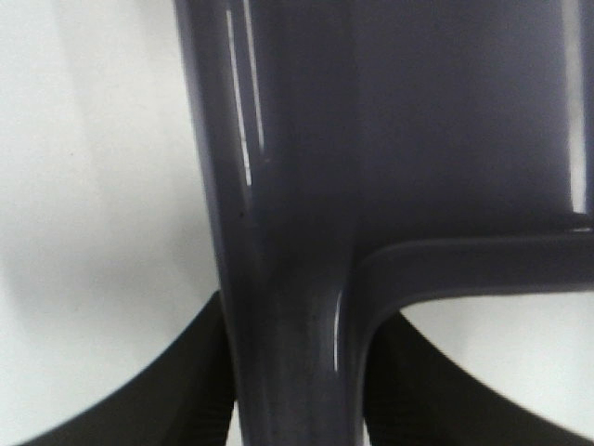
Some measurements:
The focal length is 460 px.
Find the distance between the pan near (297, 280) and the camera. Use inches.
5 in
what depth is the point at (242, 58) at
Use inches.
4 in
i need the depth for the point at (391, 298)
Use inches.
5 in
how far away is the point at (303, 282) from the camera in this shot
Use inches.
5 in
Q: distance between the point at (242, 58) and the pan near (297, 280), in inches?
2 in
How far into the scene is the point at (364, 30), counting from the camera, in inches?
4 in
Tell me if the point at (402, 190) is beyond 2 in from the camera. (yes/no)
yes
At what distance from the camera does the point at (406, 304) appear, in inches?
5 in
